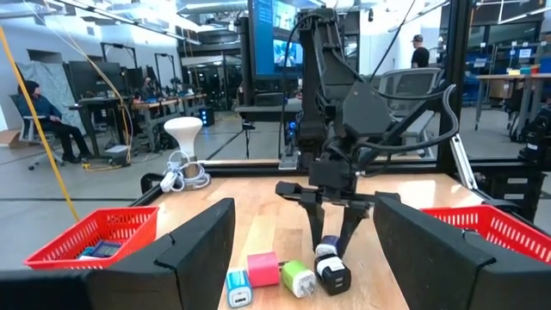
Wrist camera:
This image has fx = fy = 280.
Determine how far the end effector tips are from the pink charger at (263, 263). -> Something like 28.6 centimetres.
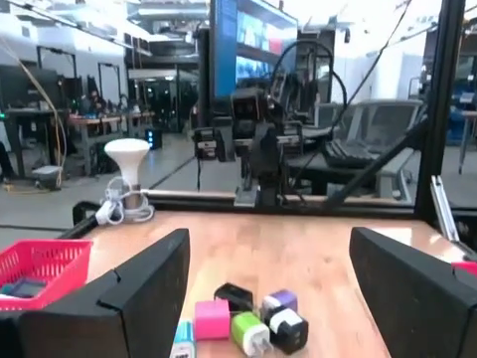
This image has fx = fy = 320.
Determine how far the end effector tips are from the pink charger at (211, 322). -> Something like 28.9 centimetres.
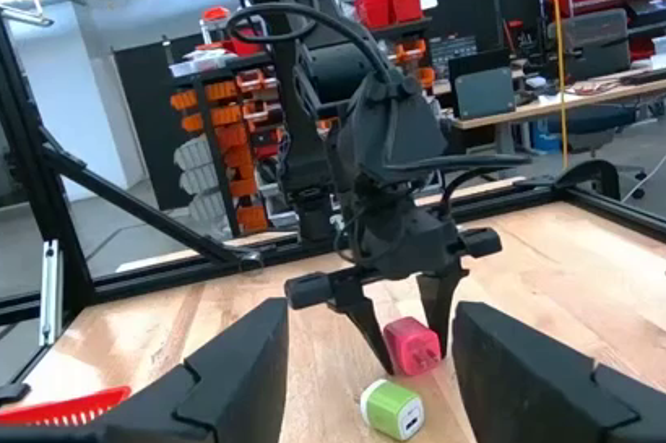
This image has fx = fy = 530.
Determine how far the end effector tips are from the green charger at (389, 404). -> Something like 27.1 centimetres.
